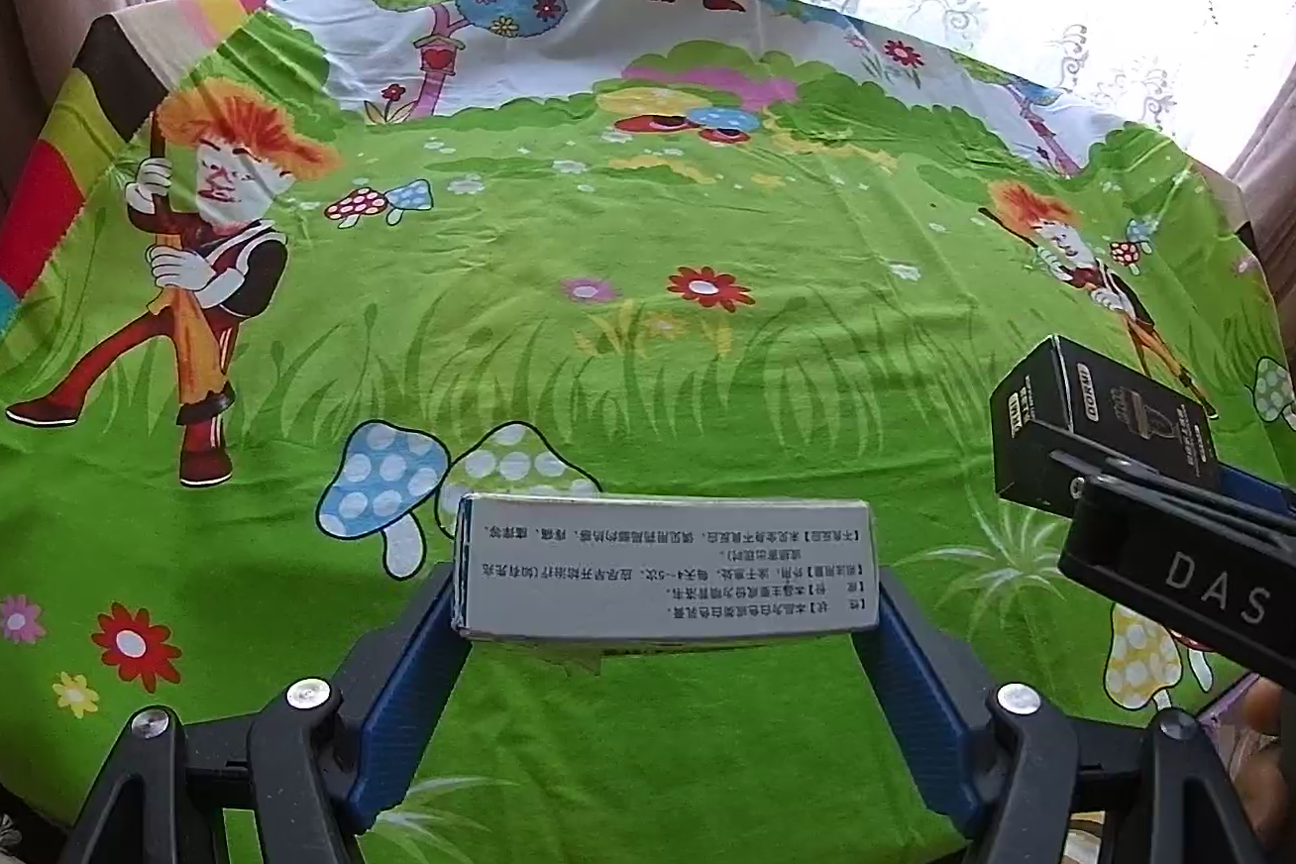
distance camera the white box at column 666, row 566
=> 0.094 m
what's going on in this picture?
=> a gripper holds a small white box with printed text over a bright green cartoon cloth, while another gripper at the right holds a black box.
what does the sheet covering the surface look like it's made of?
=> some kind of fabric
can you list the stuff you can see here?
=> a white box, a black box, two black and blue grippers, a cartoon-print cloth, curtains and part of a hand.
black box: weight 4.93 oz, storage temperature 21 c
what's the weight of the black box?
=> 4.93 oz
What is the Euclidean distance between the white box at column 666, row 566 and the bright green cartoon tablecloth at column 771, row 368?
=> 0.187 m
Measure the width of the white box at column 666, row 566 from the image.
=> 0.024 m
